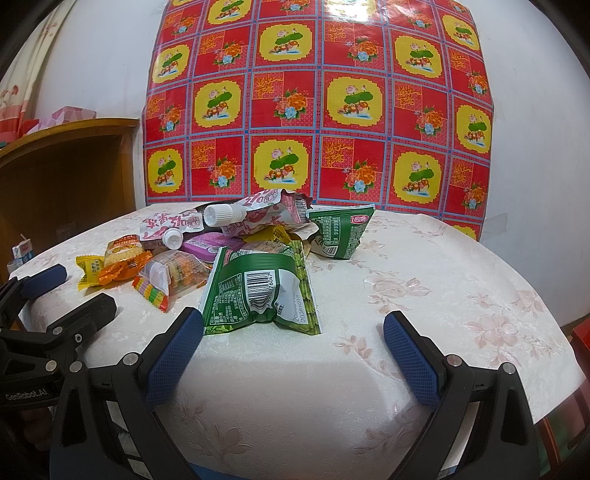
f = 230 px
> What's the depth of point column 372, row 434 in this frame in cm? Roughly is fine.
6
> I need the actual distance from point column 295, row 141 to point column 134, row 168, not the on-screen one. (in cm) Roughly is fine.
44
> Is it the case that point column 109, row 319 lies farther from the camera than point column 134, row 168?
no
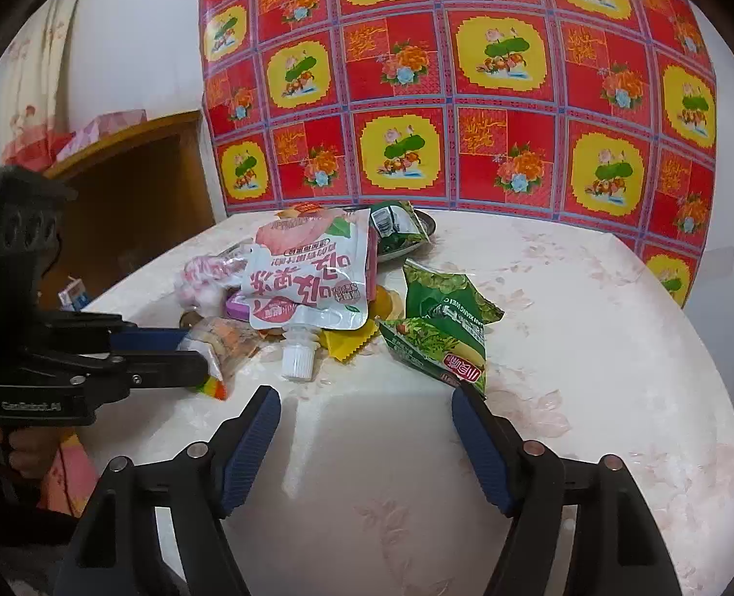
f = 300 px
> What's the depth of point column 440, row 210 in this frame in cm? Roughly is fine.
40
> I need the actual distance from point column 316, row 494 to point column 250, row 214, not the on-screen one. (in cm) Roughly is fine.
50
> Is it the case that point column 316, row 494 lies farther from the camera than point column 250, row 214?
no
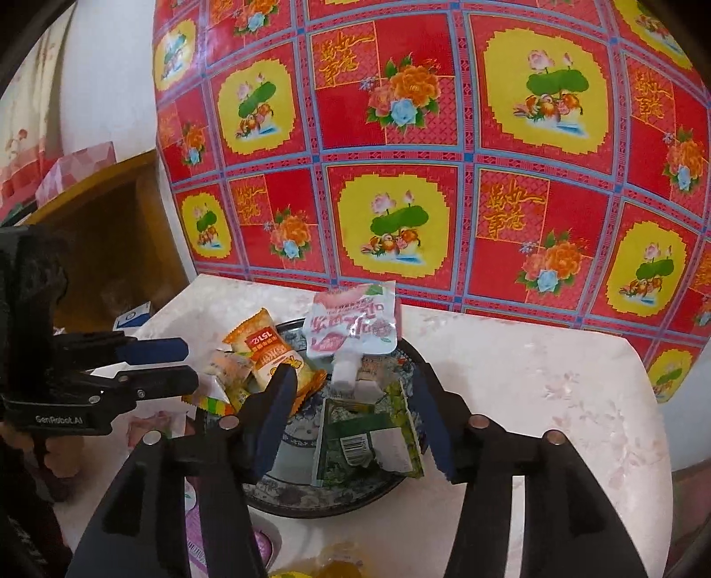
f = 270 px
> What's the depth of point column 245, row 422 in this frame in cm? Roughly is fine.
8
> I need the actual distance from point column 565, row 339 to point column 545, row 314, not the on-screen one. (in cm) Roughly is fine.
4
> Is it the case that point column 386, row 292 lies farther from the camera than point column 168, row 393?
yes
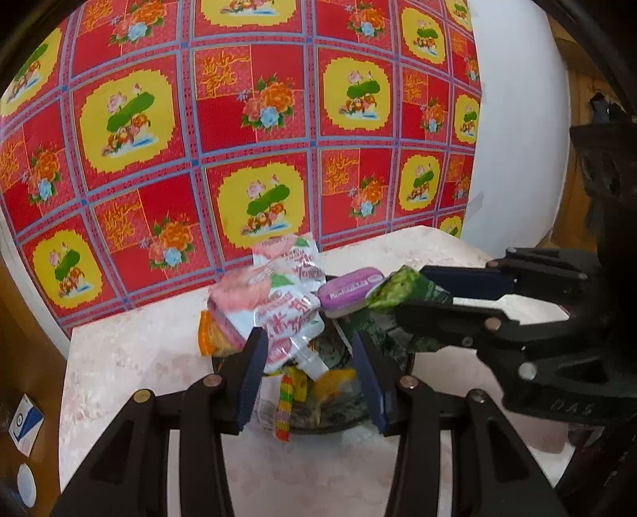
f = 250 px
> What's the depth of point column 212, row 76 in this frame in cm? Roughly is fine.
19
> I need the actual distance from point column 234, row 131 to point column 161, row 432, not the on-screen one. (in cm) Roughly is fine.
28
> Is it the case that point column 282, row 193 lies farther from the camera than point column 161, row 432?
yes
